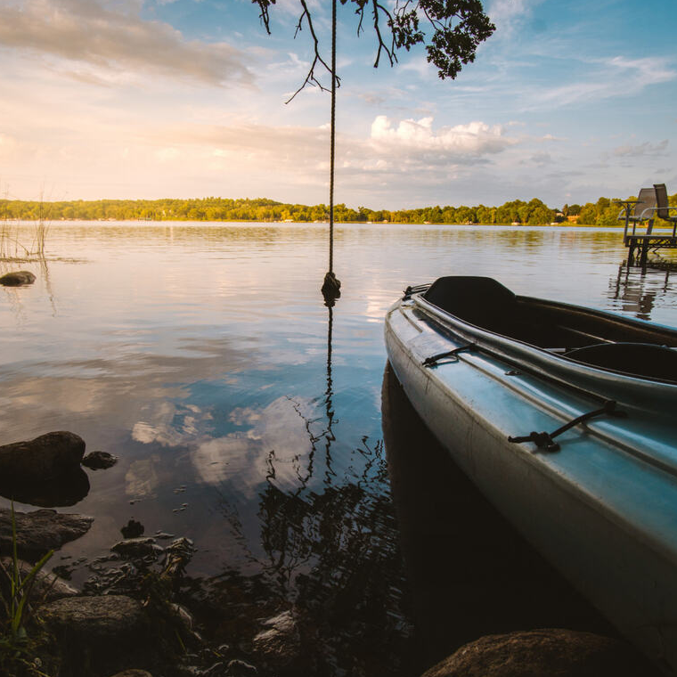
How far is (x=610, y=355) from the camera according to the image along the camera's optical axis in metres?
2.78

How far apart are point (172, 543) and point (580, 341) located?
4109 mm

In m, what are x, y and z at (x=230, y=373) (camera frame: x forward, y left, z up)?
(6.63, 1.48, -0.48)

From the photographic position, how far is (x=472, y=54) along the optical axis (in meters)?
8.00

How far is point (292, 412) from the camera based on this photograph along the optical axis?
17.5 ft

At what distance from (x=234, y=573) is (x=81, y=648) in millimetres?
886

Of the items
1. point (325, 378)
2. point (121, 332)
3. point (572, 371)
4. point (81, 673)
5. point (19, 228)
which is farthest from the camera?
point (19, 228)

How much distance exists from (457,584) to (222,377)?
4390 millimetres

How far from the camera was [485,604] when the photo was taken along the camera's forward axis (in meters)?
2.66

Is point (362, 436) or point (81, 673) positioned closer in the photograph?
point (81, 673)

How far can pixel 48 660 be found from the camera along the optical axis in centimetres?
187

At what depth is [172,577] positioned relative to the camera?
2.65m

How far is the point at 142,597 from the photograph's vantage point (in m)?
2.46

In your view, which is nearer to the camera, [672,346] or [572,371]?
[572,371]

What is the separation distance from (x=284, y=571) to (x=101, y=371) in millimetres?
4837

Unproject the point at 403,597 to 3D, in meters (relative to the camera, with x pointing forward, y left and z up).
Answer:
(2.64, -0.36, -1.42)

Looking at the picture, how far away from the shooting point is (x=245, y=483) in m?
3.81

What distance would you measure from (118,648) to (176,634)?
24cm

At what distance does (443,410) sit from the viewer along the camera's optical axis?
3.48m

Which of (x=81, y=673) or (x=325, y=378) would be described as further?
(x=325, y=378)

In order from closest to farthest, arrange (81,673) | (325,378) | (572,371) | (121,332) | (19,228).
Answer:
(81,673) → (572,371) → (325,378) → (121,332) → (19,228)

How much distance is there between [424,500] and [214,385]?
10.9 feet

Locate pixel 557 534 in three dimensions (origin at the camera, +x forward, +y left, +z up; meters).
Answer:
(2.12, -0.96, -0.86)
